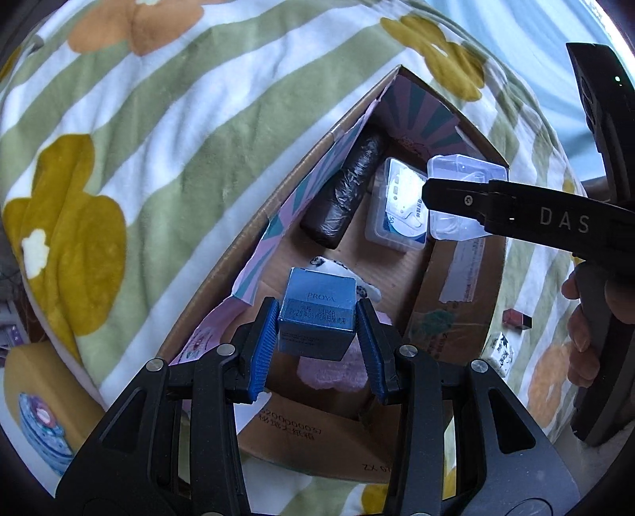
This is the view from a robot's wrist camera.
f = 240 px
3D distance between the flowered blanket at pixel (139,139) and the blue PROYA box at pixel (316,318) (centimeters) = 28.2
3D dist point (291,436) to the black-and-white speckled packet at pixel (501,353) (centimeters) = 33.0
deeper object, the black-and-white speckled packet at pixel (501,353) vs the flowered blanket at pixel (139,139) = black-and-white speckled packet
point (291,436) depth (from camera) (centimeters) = 12.4
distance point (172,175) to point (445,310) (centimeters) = 30.0
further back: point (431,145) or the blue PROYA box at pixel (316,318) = point (431,145)
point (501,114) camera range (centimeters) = 34.6
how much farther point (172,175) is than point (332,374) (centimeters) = 3.8
